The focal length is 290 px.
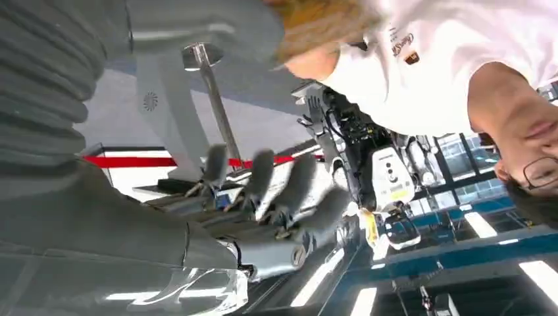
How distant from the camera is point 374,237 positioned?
1.788 metres

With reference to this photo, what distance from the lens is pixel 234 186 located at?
138.8cm
